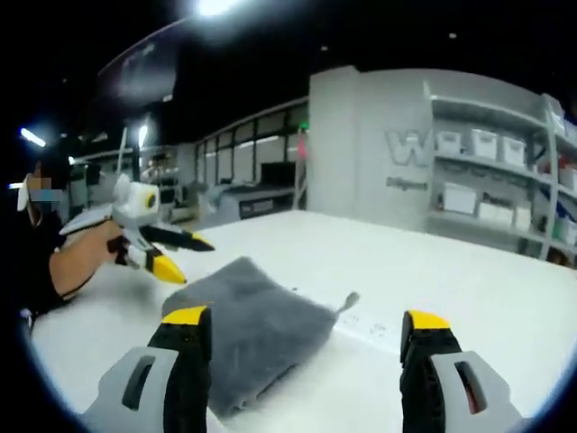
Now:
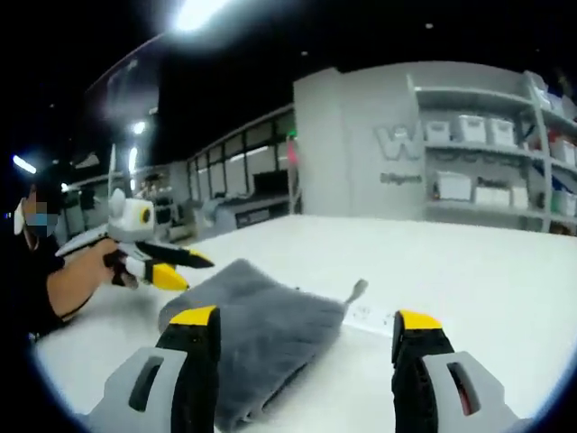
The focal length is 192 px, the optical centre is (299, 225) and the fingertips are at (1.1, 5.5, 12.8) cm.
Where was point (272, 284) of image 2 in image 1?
[273, 286]
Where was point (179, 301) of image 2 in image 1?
[178, 296]
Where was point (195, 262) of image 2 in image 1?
[197, 246]
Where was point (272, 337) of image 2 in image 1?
[269, 337]
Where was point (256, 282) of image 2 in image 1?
[258, 283]
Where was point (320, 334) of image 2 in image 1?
[312, 337]
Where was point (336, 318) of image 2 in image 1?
[328, 325]
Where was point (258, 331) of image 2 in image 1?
[257, 330]
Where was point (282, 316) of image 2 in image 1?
[280, 318]
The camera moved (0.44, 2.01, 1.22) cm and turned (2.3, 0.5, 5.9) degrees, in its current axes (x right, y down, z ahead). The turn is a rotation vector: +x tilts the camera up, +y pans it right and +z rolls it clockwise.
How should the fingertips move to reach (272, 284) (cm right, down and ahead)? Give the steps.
Same point in image 1: (273, 286)
Lens distortion: small
Corrected for the turn = (273, 286) rotated by (-2.3, -0.5, -5.9) degrees = (278, 297)
Shift in y = 297 - 284 = 13 px
Pixels from centre = 297 - 225 = 72 px
Depth = (focal length × move down - pixels from centre × move ahead) / shift = (192 × 2.01 - 72 × 1.22) / 13 = (385.92 - 87.84) / 13 = 298.08 / 13 = 22.9 cm
Right of the camera ≈ -3.4 cm
Down from the camera ≈ 7.4 cm
From the fingertips = (right, down, depth) - fingertips = (-3.4, 7.4, 22.9) - (1.1, 5.5, 12.8) = (-4.5, 1.9, 10.1) cm
Would the fingertips close on that exact spot? no
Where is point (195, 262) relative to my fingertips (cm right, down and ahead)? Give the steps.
Same point in image 1: (197, 246)
Lens distortion: too large to triangulate
Estimated depth ≈ 29.8 cm
Right of the camera ≈ -18.5 cm
Down from the camera ≈ 6.7 cm
From the fingertips = (right, down, depth) - fingertips = (-18.5, 6.7, 29.8) - (1.1, 5.5, 12.8) = (-19.6, 1.2, 17.0) cm
Would the fingertips close on that exact spot? no
